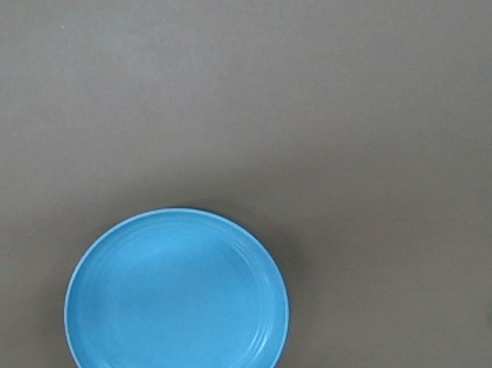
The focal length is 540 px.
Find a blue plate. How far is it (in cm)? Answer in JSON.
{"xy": [177, 315], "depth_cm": 49.3}
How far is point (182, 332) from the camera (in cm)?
49.5
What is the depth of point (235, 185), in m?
0.483
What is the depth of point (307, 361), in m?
0.508
